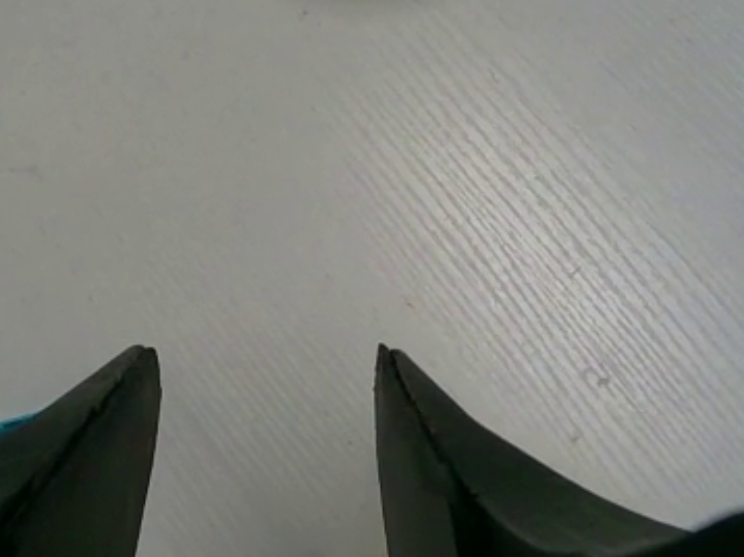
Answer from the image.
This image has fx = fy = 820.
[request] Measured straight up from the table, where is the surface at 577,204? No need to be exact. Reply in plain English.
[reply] Relative to the table, the height of the surface at 577,204 is 0.00 m.
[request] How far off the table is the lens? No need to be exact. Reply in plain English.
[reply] The lens's height over the table is 0.31 m.
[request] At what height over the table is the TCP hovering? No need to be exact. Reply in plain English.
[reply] To bring its tips level with the table, the hand must descend 0.17 m.
